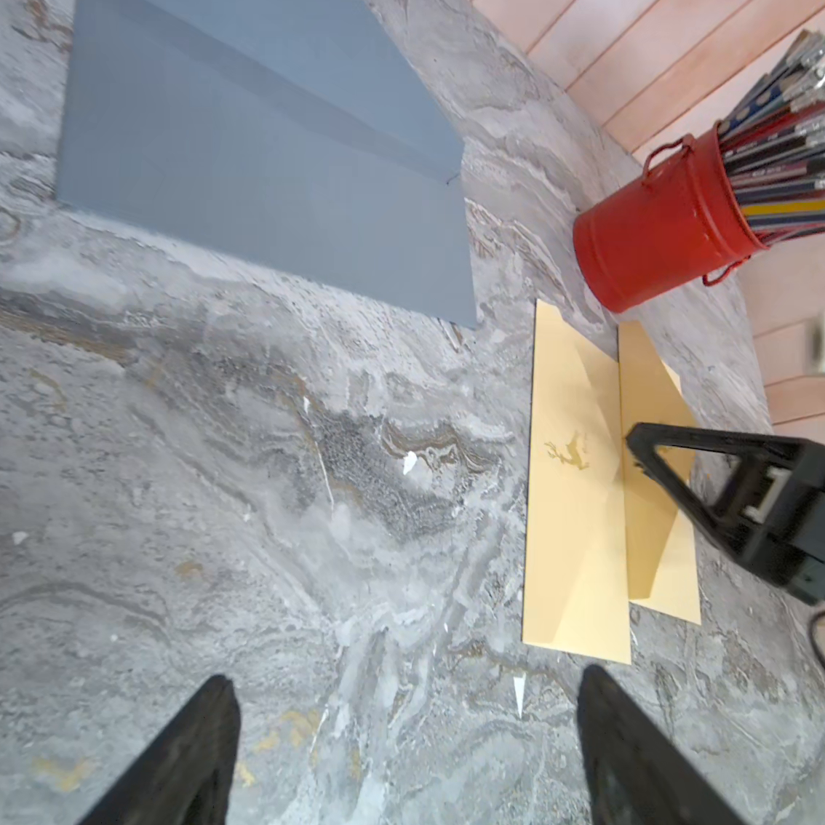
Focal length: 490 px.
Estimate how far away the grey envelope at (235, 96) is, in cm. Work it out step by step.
Physical size ≈ 21.6 cm
Edge pixels: (72, 47), (460, 165)
Size in the image = √((460 − 72)² + (165 − 47)²) = 406 px
Depth = focal length × physical size ÷ size in the image = 490 × 21.6 ÷ 406 = 26.1 cm
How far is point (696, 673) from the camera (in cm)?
37.6
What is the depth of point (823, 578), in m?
0.221
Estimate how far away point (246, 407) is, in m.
0.203
